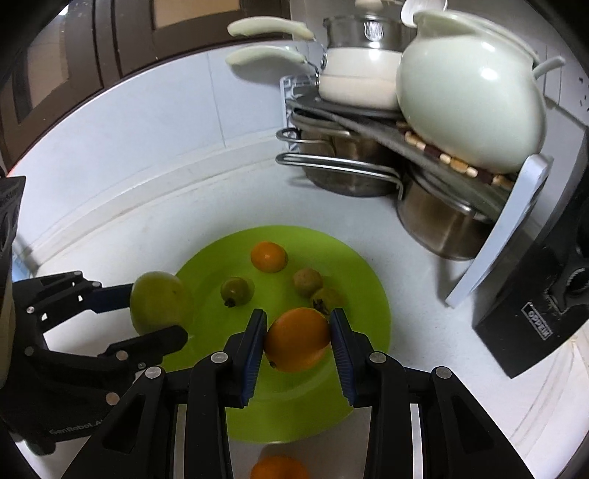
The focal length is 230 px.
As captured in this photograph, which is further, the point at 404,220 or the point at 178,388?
the point at 404,220

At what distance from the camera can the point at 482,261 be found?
0.131 metres

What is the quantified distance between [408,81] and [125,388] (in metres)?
0.278

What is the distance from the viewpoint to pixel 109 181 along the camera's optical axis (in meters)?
0.314

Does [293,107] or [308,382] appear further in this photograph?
[293,107]

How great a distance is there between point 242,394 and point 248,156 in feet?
1.399

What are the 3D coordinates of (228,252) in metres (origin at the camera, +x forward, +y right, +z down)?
(0.248, -0.078, -0.001)

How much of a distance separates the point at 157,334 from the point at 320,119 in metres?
0.297

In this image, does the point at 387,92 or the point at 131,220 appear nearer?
the point at 387,92

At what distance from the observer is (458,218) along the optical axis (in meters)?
0.196

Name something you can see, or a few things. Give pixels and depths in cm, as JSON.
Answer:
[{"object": "rack", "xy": [368, 122], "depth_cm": 21.3}]

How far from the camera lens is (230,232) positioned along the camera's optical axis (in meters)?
0.293

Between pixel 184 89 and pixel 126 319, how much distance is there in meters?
0.367

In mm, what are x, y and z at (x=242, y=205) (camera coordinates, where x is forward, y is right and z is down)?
(333, -84, -73)

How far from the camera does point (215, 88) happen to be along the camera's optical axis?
0.302 m

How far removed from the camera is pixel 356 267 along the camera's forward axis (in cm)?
21.8

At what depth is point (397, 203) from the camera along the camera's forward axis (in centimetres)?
31.9

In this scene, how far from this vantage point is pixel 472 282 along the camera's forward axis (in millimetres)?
147
